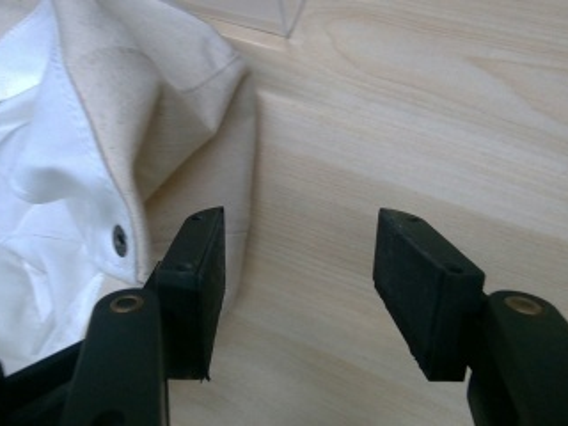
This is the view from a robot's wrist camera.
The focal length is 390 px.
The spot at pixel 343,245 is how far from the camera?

0.176 meters.

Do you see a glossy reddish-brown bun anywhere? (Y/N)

N.

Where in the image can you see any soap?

I don't see any soap in this image.

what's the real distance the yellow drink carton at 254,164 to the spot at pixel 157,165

I don't see the yellow drink carton anywhere in the frame.

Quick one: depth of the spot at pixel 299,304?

0.174 meters.

